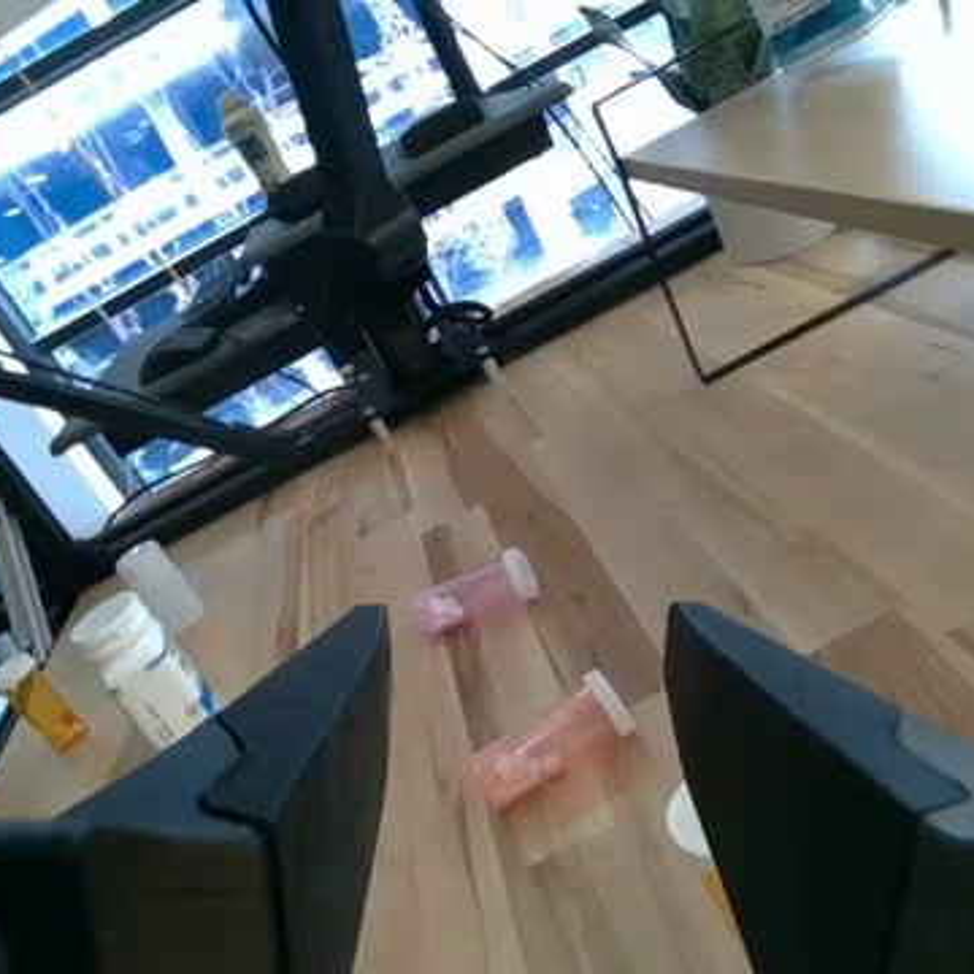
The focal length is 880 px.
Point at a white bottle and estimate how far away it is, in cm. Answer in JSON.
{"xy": [125, 645], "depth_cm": 44.2}
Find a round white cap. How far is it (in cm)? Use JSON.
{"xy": [17, 666], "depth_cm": 52.2}
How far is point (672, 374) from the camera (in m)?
0.578
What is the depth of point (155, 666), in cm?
44.7
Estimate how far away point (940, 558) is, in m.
0.333
